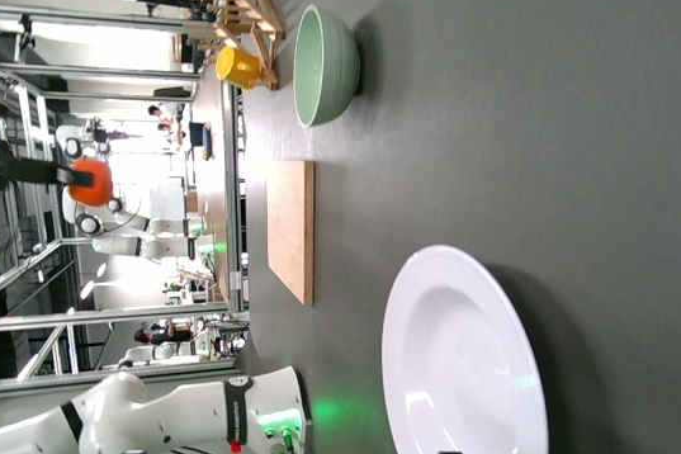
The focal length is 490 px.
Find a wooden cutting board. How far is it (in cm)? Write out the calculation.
Location: (291, 178)
Edge pixels: (290, 160), (290, 289)
Size in the image = 289 - 160 = 129 px
True size ≈ 23.3 cm
Distance = focal length * true size / size in the image = 490 * 23.3 / 129 = 88.5 cm
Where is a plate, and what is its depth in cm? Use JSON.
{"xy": [462, 387], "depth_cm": 38.7}
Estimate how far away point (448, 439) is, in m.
0.403
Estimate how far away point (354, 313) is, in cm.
64.1
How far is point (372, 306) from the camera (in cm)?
58.1
